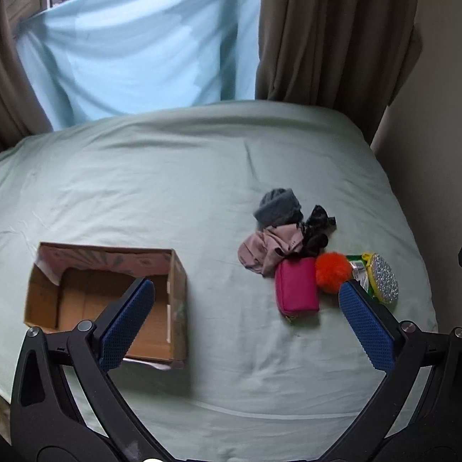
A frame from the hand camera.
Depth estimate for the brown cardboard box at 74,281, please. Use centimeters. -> about 32.0 centimeters
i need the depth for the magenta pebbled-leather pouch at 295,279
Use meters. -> about 0.316 meters
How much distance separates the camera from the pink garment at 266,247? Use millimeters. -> about 352 millimeters
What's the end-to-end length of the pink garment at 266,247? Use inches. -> about 4.3 inches
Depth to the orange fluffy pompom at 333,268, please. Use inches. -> about 12.1 inches
